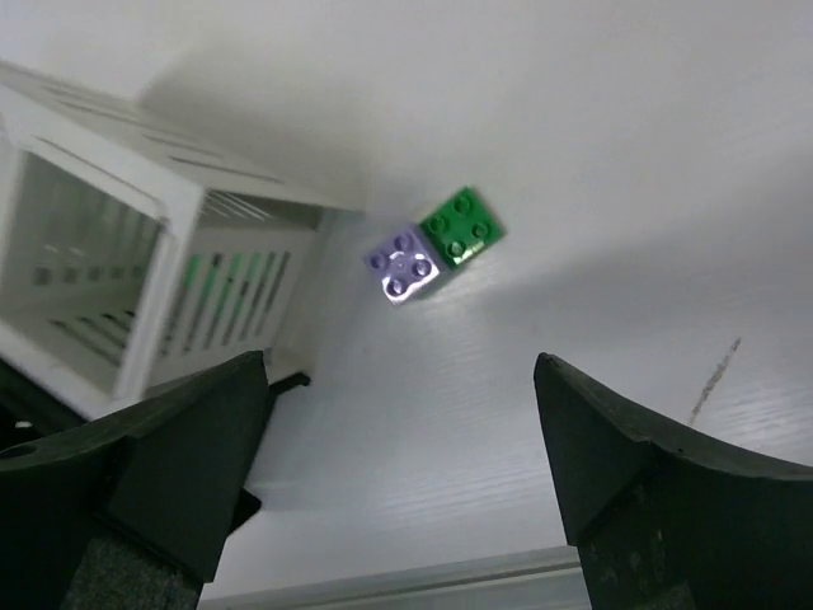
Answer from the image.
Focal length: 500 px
Operator: Imagine wiping the image blank with a sideways stroke beginning at the right border. Does the white bin at pixel <127, 256> vanish ahead of the centre point?
Robot: no
Operator: If the white bin at pixel <127, 256> had to be moved to sit on the centre marker, should it go right or left?
Robot: right
